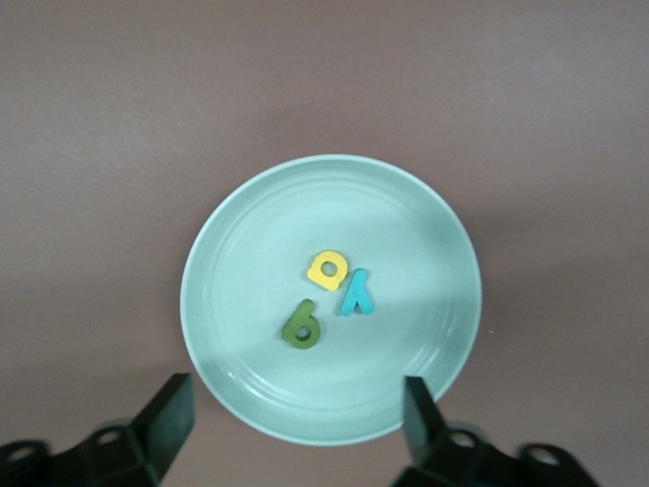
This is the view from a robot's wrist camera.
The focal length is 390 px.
**Please compute the straight-line distance between the spot at pixel (577, 219) and the spot at pixel (16, 416). Report lengths in cm. Leave out the unit.**
43.3

**Which of the spot at pixel (489, 447) and the spot at pixel (538, 159) is at the greater distance from the camera?**
spot at pixel (538, 159)

**What's the range from the camera to the spot at pixel (567, 171) in cm? Leave out the unit.**
28.1

